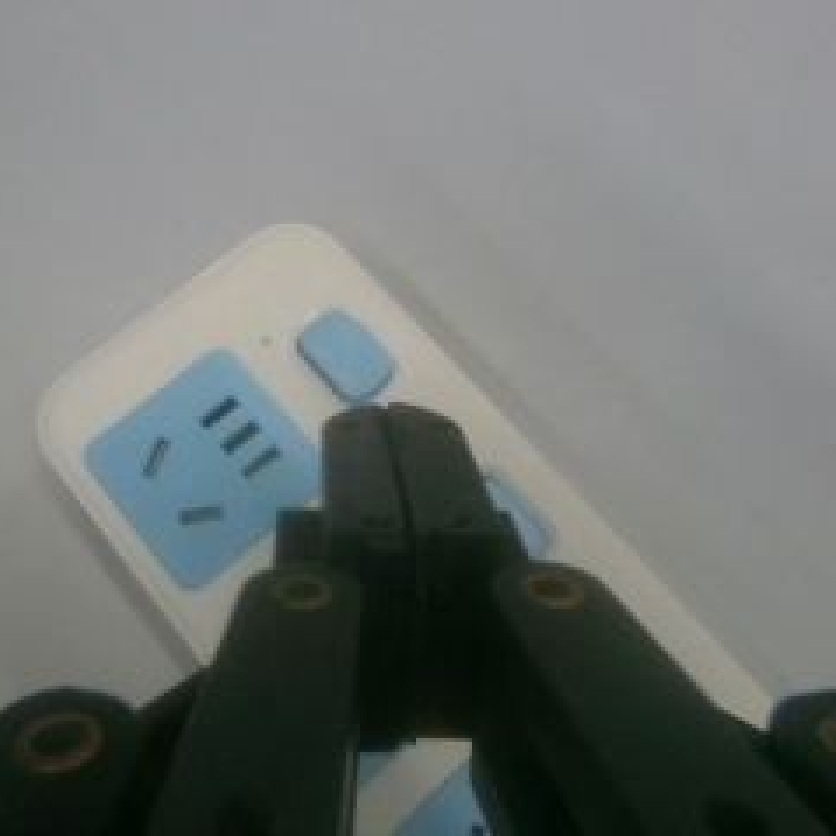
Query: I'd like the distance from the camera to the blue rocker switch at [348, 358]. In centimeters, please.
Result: 14.4 cm.
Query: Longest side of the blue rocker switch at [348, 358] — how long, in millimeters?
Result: 18 mm.
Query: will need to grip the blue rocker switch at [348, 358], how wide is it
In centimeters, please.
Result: 1.3 cm.
